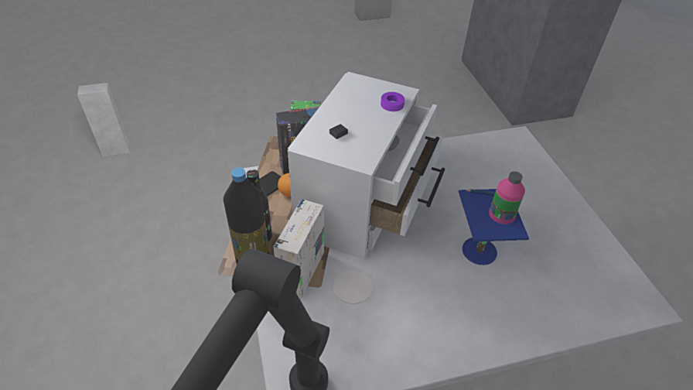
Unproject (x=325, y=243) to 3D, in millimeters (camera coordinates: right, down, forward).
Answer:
(-57, 129, 1370)

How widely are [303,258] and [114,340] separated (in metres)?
1.048

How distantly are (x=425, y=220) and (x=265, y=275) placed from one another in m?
0.867

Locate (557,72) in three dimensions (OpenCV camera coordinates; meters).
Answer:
(1.066, -0.620, 2.590)

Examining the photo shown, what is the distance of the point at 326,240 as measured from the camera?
1.358m

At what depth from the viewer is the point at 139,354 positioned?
5.902 feet

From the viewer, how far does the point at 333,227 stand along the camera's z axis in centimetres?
130.9

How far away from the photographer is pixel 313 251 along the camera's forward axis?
1.256 metres

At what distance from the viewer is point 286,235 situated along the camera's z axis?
1163mm

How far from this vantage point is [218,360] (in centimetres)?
64.3

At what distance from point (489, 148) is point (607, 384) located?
3.013ft

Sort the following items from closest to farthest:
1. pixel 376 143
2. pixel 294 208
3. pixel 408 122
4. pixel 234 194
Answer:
pixel 234 194 → pixel 376 143 → pixel 294 208 → pixel 408 122

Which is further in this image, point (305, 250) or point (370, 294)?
point (370, 294)

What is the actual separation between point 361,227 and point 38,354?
4.326 feet

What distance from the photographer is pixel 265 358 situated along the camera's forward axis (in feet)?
3.769

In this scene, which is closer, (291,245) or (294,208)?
(291,245)

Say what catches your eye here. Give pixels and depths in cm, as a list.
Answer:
- bottle (507, 199): 118.8 cm
- block (338, 131): 121.3 cm

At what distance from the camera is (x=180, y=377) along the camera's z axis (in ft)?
2.136
